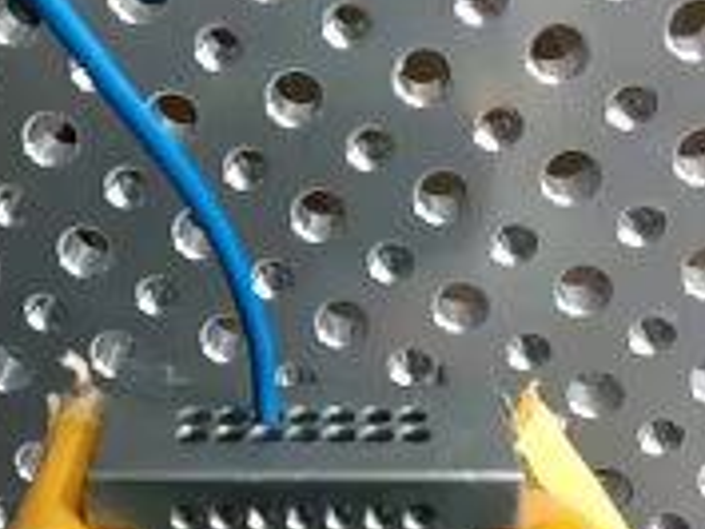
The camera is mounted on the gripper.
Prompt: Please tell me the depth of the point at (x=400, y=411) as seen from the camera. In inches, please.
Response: I'd say 5.2 in.

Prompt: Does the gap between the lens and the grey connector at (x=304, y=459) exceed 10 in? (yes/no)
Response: No

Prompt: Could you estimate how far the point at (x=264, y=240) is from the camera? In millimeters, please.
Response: It's roughly 197 mm from the lens.

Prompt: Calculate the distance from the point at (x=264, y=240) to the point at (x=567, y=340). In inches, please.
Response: Around 2.1 in, point to point.

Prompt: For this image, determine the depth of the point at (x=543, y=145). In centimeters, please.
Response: Maybe 18.8 cm.

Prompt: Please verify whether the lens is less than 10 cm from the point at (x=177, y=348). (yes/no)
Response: No

